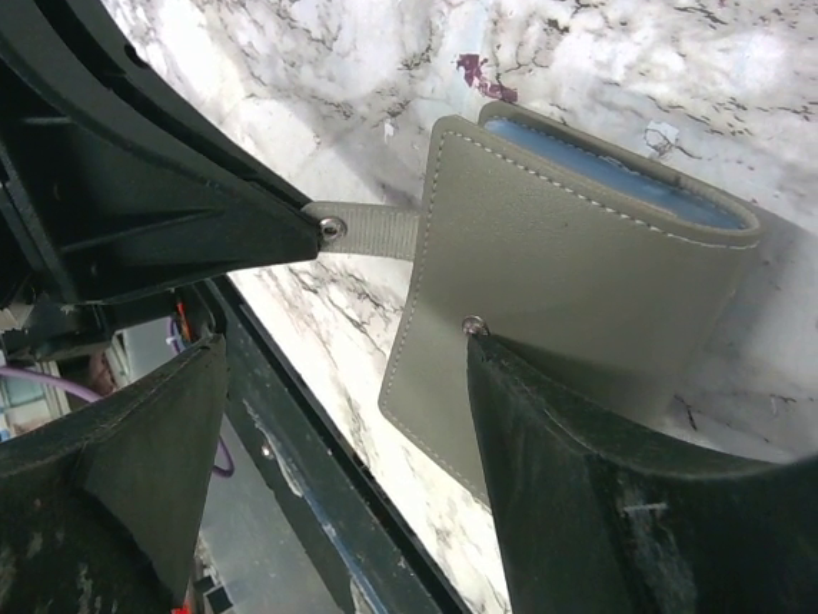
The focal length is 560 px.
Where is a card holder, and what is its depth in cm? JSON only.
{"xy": [599, 259], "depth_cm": 11.4}
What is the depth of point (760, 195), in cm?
11.1
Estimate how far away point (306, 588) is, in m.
0.432
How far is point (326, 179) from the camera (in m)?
0.251
